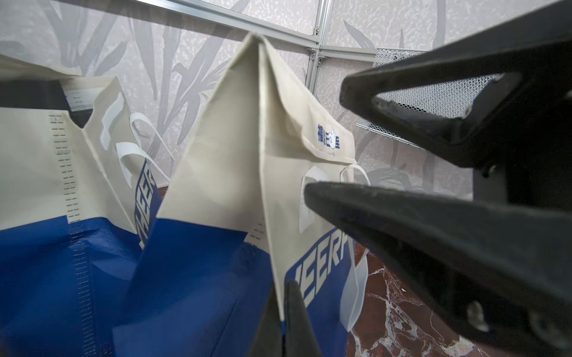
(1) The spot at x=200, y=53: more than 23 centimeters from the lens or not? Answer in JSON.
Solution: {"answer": true}
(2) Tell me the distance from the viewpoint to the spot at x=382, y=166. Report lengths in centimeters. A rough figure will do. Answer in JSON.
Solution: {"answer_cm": 65}
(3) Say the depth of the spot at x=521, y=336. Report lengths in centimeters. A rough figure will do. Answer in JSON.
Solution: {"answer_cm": 6}
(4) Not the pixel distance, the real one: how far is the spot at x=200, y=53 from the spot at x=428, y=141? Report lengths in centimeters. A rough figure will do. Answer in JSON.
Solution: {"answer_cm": 56}
